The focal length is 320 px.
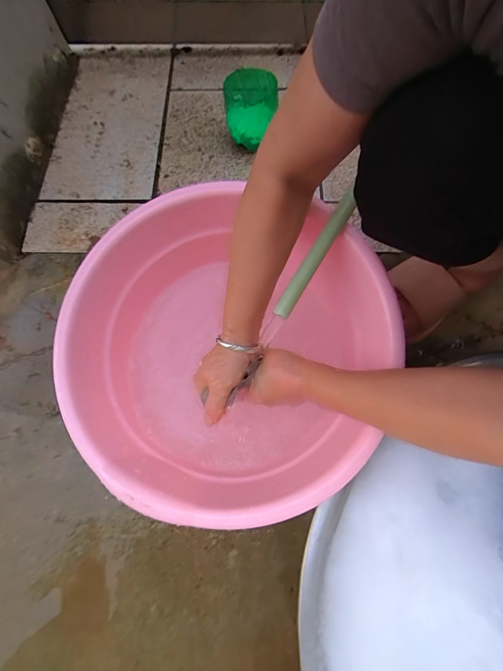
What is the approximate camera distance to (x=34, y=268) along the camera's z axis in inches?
21.61

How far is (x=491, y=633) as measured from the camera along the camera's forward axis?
0.302m

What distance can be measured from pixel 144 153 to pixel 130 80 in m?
0.244

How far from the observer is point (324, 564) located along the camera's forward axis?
0.320 metres

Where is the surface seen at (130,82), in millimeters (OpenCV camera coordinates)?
(-273, -572, 715)

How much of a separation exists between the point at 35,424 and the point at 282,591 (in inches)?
18.07

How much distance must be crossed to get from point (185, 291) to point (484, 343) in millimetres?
503

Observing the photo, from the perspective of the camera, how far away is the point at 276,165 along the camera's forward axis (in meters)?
0.275

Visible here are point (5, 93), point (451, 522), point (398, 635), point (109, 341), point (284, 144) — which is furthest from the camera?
point (5, 93)

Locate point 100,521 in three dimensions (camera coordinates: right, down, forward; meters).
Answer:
(-0.228, 0.281, 0.478)

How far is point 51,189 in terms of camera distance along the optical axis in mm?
594

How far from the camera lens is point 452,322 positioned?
1.729ft

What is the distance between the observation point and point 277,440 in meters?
0.434

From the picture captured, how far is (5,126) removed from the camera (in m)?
0.531

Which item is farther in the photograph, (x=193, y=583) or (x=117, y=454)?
(x=193, y=583)

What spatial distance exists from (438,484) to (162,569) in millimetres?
395

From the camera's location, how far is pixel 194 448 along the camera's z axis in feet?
1.405

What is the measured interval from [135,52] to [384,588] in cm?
108.6

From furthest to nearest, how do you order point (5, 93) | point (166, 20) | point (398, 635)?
point (166, 20) > point (5, 93) > point (398, 635)

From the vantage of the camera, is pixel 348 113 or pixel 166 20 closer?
pixel 348 113

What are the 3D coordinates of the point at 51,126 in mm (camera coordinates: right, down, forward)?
(-413, -432, 652)

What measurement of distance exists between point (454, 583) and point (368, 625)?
0.100m

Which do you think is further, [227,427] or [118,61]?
[118,61]
